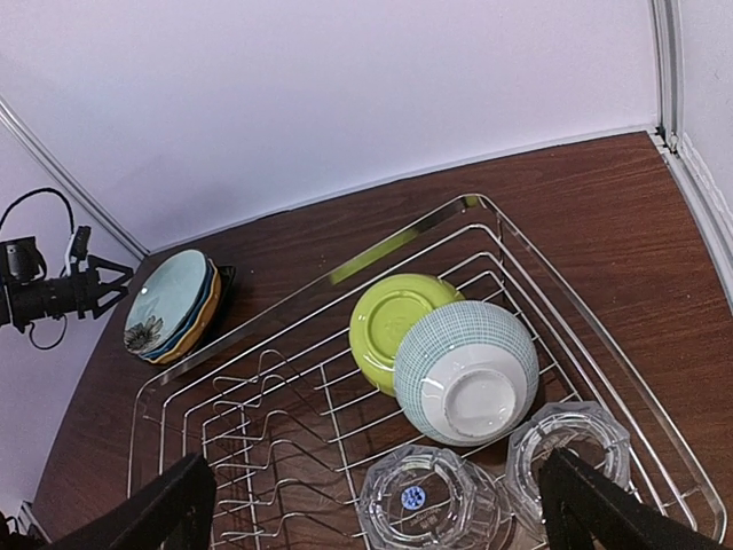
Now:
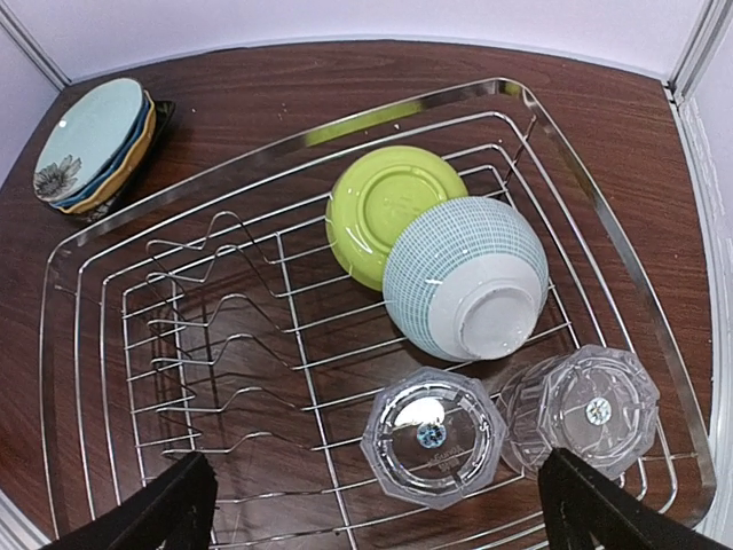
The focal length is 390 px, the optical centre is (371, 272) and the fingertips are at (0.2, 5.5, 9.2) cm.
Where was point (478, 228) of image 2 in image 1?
[449, 328]
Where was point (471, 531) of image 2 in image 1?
out of view
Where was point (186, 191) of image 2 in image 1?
[240, 337]
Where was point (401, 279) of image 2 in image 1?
[400, 382]
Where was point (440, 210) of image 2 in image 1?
[423, 320]
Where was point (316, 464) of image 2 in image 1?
out of view
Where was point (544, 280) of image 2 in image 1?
[527, 359]
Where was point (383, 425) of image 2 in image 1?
[374, 494]
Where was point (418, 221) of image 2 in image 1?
[408, 333]
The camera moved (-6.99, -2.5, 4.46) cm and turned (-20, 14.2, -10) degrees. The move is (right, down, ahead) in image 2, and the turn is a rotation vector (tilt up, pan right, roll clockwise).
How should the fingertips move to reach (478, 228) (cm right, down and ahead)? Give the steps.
In image 1: (449, 328)
Lens distortion: small
Without the rotation = (449, 328) rotated by (20, -14.2, 10) degrees = (352, 195)
Shift in x = 352 − 478 = -126 px
Pixels from centre = 352 − 371 = -19 px
Depth = (focal length × move right − pixels from centre × move ahead) ÷ shift = (390 × (-6.99) − (-19) × 4.46) ÷ (-126) = (-2726.1 − (-84.74)) ÷ (-126) = -2641.36 ÷ (-126) = 21.0 cm
Right of the camera = (x − centre x) × depth ÷ focal length = (478 − 371) × 21.0 ÷ 390 = 5.8 cm
Down from the camera = (y − centre y) × depth ÷ focal length = (228 − 272) × 21.0 ÷ 390 = -2.4 cm
Offset = (right, down, depth) − fingertips = (5.8, -2.4, 21.0) − (0.2, 5.5, 9.2) = (5.6, -7.9, 11.8) cm
Between the fingers? no
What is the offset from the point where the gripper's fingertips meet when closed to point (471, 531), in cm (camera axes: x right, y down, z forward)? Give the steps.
In image 1: out of view, so can't triangulate
Estimated depth ≈ 23.3 cm
Right of the camera ≈ 7.2 cm
Down from the camera ≈ 18.8 cm
Offset = (right, down, depth) − fingertips = (7.2, 18.8, 23.3) − (0.2, 5.5, 9.2) = (7.0, 13.3, 14.1) cm
Between the fingers? no
